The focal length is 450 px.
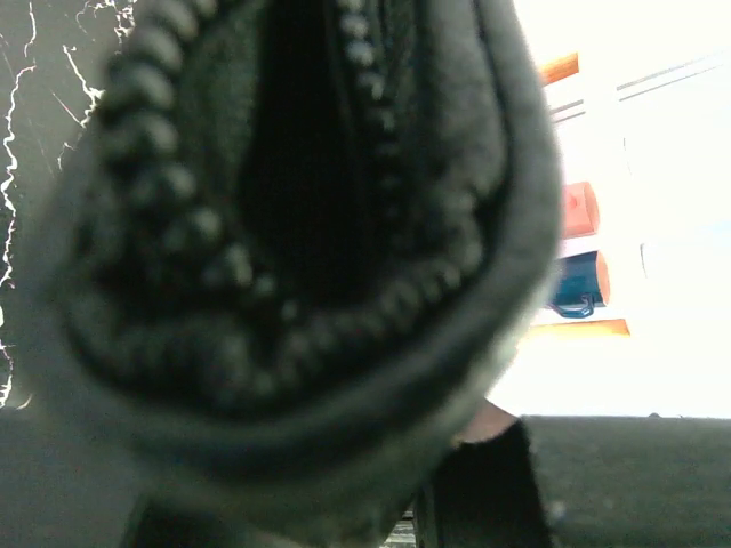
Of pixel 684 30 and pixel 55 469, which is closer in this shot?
pixel 55 469

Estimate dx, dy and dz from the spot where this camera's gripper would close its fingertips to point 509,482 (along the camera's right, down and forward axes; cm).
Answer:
(1.4, -0.3, -11.3)

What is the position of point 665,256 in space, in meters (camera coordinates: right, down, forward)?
(0.390, -0.029, 0.577)

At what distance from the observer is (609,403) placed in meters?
0.711

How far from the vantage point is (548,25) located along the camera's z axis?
62.1 cm

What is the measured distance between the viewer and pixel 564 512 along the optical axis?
0.097 ft

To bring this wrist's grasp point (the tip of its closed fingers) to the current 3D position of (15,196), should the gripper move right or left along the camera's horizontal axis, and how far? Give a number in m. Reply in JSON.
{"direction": "left", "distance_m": 0.291}

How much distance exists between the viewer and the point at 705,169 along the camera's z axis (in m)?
0.579

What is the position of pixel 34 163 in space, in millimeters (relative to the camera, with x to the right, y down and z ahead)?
(-288, -99, 381)

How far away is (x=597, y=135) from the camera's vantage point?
510 millimetres

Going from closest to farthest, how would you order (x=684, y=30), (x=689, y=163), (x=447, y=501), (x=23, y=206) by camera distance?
(x=447, y=501) < (x=23, y=206) < (x=689, y=163) < (x=684, y=30)

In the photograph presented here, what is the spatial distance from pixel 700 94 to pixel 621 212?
1.041 ft

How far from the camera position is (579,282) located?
62.3 centimetres

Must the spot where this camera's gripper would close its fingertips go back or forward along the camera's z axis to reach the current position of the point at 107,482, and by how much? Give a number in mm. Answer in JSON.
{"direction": "back", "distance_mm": 119}

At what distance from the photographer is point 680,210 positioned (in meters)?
0.622

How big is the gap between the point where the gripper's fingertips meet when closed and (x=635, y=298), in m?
0.508

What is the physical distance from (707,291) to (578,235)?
203 millimetres

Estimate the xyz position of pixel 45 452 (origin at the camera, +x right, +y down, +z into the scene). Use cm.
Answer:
(-2.4, 1.3, 3.3)

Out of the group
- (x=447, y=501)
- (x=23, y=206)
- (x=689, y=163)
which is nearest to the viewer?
(x=447, y=501)

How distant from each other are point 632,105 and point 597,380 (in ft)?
1.504

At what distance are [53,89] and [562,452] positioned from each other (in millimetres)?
509

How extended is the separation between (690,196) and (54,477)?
750mm

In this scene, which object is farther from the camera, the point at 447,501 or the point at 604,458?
the point at 447,501

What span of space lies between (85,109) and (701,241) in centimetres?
70.9

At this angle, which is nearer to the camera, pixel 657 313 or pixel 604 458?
pixel 604 458

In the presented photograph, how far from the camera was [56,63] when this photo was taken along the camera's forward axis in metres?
0.405

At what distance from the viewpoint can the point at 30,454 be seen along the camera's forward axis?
0.032 meters
